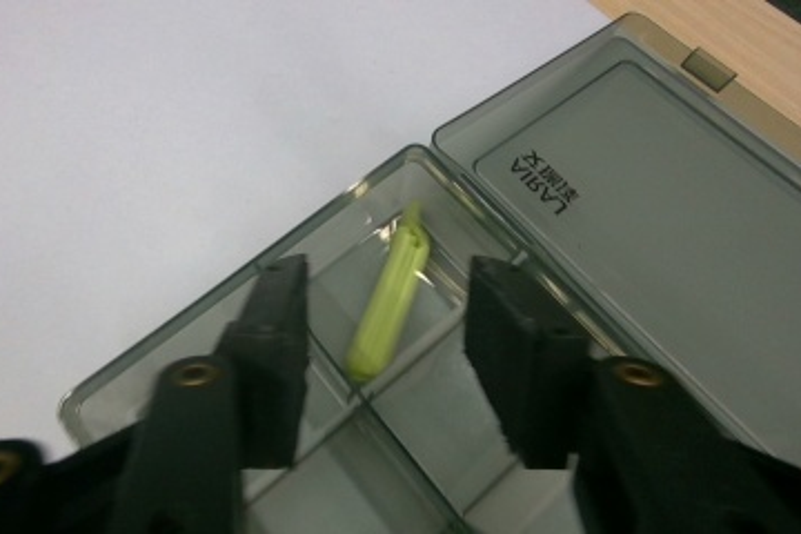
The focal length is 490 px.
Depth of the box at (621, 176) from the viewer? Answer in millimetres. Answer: 185 mm
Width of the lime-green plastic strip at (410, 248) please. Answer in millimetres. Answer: 12 mm
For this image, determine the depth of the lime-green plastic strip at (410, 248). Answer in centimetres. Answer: 17.1 cm
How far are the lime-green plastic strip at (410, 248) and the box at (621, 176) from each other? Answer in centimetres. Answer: 8.9 cm
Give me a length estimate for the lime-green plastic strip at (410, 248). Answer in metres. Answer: 0.060 m
